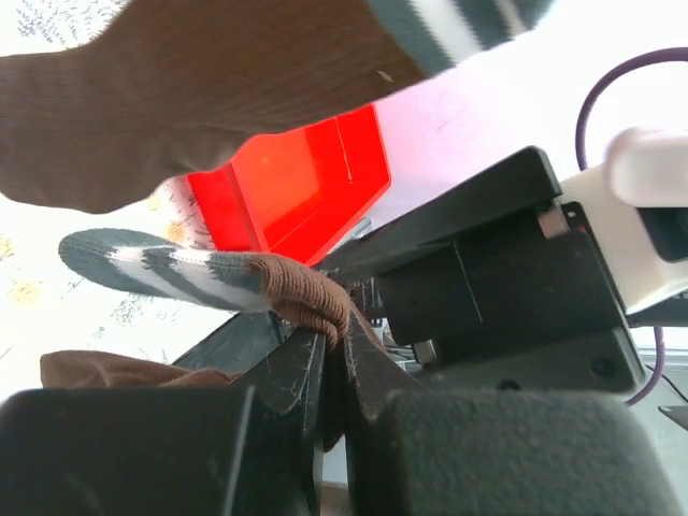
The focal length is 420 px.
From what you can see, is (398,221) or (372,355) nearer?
(372,355)

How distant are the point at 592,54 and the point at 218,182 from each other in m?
0.577

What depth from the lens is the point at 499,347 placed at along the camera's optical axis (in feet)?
0.539

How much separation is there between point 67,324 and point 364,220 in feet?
2.023

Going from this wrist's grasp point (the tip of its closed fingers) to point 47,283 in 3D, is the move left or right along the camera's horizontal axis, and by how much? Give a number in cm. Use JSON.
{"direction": "left", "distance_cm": 21.8}

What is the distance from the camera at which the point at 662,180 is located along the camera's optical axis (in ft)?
0.440

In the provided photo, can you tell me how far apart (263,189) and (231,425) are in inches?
21.85

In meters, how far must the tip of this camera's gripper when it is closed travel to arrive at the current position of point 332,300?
0.039

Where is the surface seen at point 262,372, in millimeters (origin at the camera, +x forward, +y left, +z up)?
(87, 15, -23)

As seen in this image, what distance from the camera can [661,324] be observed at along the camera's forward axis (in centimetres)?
20.8

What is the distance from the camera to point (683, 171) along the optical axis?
0.427ft

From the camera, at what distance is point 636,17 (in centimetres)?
57.9

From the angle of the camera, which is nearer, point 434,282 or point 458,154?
point 434,282

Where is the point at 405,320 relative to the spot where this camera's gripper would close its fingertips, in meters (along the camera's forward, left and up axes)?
(0.041, -0.033, -0.009)

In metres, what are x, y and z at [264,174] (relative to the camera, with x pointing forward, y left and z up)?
(0.579, 0.097, 0.120)

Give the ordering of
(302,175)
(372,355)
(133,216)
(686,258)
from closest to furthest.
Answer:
(372,355)
(686,258)
(133,216)
(302,175)

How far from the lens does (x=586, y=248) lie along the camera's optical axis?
0.156 m

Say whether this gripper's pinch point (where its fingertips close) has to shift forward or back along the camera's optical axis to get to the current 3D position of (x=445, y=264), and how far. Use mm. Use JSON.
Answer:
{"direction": "forward", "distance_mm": 31}

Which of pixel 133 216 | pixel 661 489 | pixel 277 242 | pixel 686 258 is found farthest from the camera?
pixel 277 242

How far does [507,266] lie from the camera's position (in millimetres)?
168

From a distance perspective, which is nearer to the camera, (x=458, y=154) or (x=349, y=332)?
(x=349, y=332)

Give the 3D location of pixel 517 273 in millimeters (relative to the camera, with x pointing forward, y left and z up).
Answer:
(166, -72, -5)

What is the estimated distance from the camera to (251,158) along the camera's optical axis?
554 mm

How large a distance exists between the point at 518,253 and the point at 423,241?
0.124 feet

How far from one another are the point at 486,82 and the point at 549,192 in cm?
61.7

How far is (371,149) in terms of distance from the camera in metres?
0.774

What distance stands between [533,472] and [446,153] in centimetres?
78.0
